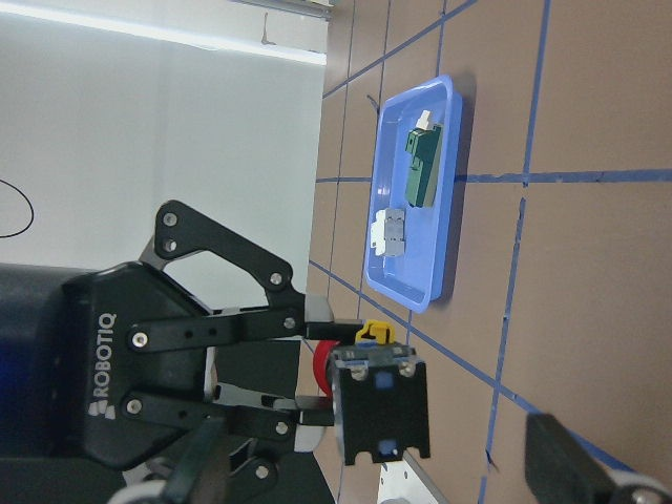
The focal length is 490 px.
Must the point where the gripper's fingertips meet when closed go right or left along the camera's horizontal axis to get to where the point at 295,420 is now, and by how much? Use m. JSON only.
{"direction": "left", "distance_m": 0.030}

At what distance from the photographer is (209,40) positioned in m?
1.90

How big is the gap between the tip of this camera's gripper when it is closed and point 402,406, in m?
0.01

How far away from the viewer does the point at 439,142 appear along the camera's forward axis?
0.70 m

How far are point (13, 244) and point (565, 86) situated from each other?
1982mm

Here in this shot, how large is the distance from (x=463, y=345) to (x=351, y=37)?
0.85 meters

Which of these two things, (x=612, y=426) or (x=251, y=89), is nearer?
(x=612, y=426)

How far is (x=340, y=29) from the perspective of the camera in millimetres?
1261

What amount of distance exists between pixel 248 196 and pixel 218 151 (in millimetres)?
216

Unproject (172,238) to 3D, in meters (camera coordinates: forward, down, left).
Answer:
(0.200, -0.005, 0.068)

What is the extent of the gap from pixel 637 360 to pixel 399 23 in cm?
73.1

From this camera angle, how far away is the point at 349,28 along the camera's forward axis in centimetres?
119.1

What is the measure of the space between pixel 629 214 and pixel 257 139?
5.786ft

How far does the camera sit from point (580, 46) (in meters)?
0.47

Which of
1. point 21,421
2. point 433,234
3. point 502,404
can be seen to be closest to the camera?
point 21,421

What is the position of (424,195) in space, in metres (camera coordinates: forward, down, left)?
(0.724, -0.083, -0.128)

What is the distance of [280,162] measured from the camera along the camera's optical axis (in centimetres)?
205.5

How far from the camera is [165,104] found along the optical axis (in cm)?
189.7

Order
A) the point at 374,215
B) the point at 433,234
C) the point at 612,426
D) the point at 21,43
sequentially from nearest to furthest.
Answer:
the point at 612,426 → the point at 433,234 → the point at 374,215 → the point at 21,43

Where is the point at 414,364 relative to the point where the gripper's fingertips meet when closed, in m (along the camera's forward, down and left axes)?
(0.008, -0.019, -0.014)

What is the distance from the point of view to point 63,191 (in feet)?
6.06

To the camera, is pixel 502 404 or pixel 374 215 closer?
pixel 502 404

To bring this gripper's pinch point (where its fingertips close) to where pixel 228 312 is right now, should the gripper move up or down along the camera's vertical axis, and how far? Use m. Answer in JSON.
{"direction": "up", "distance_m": 0.032}

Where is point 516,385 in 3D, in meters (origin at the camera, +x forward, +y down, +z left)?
(0.532, 0.146, -0.194)

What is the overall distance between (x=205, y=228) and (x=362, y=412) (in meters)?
0.10

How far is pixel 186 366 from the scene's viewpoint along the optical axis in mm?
196

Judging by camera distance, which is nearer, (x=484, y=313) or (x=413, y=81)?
(x=484, y=313)
